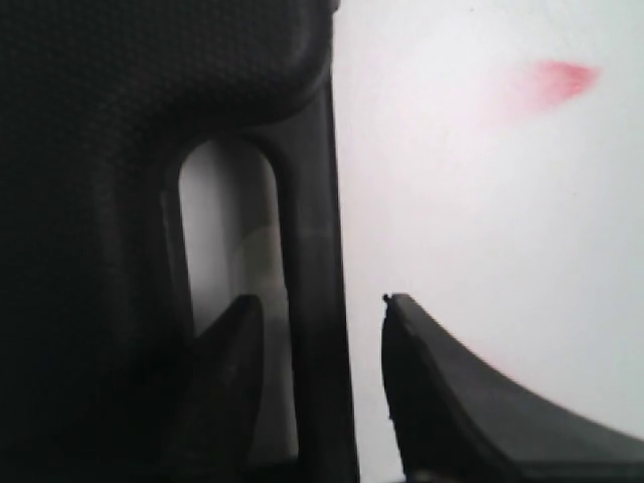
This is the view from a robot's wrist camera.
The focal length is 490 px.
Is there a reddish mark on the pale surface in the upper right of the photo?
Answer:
Yes, there is a reddish mark on the pale surface in that area.
Compute the depth of the spot at [310, 201] in camera coordinates. Answer in centimeters. Answer in a sentence.
Answer:
The spot at [310, 201] is at a depth of 10.7 centimetres.
The surface at [244, 375] vs the surface at [549, 203], which is nearer the lens? Answer in a sentence.
Answer:
Weighing the surface at [244, 375] against the surface at [549, 203] for camera distance, the nearer is the surface at [244, 375].
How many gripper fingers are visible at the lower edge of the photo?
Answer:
Two fingers
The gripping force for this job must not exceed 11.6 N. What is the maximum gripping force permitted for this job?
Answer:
The maximum permitted gripping force is 11.6 N.
The surface at [630, 163] from the surface at [441, 312], distance, in centimeters? Answer in a sentence.
Answer:
Between the surface at [630, 163] and the surface at [441, 312], the distance is 7.7 centimetres.
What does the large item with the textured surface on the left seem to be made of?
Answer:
Black plastic
Give me the range from the camera to the surface at [205, 311]. Answer in centimeters. Answer in a sentence.
Answer:
The surface at [205, 311] sits 14.7 centimetres from the camera.
